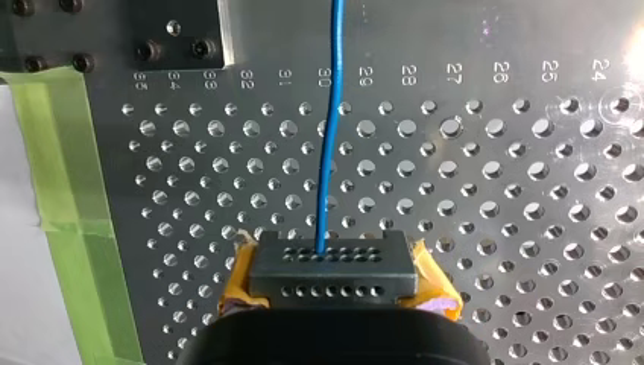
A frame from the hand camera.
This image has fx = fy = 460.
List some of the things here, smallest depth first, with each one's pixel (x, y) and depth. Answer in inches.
- black metal plate: [500, 136], 8.4 in
- black metal plate: [167, 35], 8.9 in
- black metal plate: [9, 60], 10.1 in
- green tape: [52, 107], 10.2 in

